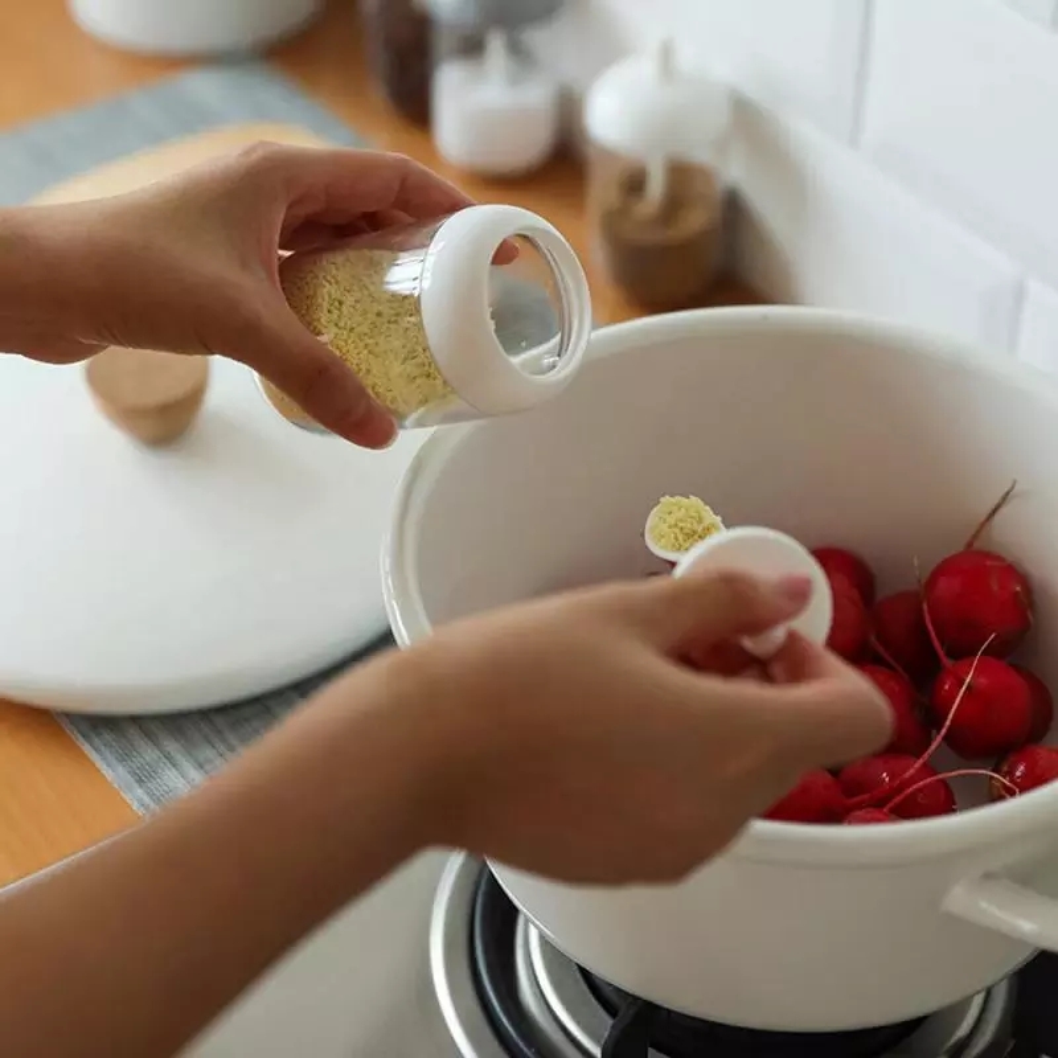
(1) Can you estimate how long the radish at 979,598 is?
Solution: 2.3 inches
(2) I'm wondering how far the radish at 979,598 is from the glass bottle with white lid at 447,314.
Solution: 9.0 inches
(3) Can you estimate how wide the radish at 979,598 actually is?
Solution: 1.4 inches
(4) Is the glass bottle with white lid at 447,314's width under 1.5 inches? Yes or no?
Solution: no
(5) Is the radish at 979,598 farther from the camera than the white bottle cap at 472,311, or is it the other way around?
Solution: the radish
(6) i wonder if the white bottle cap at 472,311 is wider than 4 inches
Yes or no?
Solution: no
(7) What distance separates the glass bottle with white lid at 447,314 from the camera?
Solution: 28.5 inches
